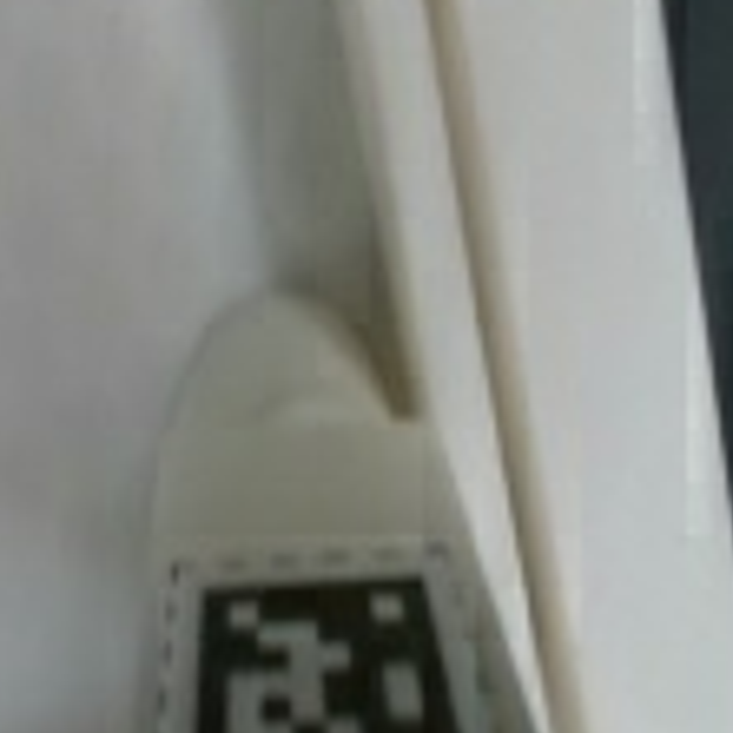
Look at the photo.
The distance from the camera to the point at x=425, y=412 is 122 millimetres.
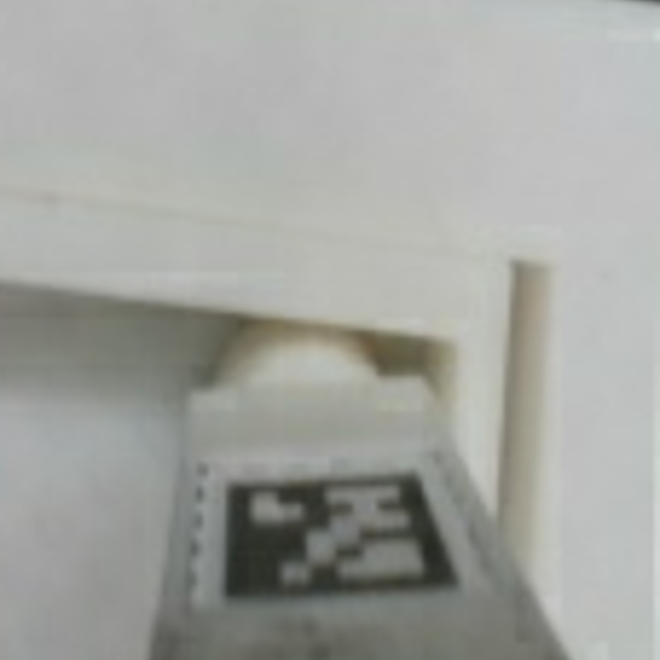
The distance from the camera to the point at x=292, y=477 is 93 millimetres.
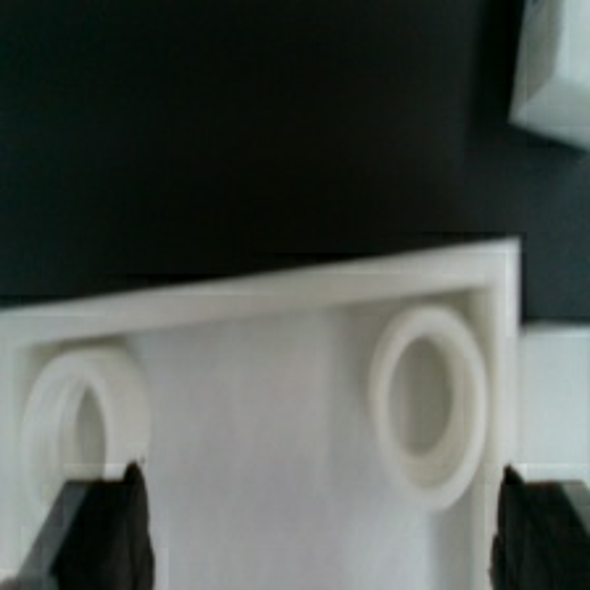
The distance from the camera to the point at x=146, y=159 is 165 millimetres.
